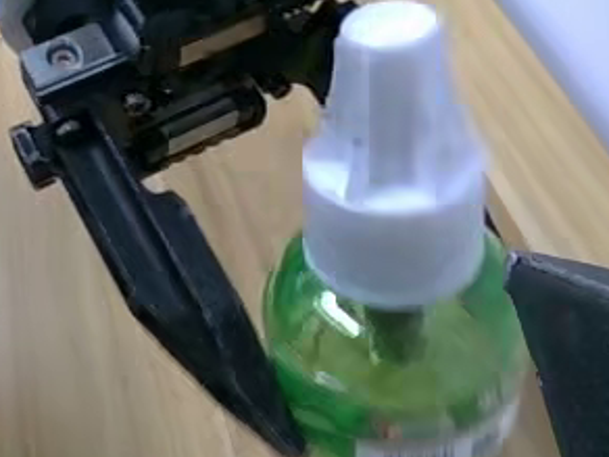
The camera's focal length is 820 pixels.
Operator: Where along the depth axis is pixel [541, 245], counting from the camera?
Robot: 13.9 in
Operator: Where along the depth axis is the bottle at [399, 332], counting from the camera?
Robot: 5.4 in
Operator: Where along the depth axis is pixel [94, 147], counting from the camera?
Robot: 6.2 in
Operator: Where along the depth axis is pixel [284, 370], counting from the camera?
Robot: 5.9 in
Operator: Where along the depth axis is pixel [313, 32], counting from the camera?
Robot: 6.9 in
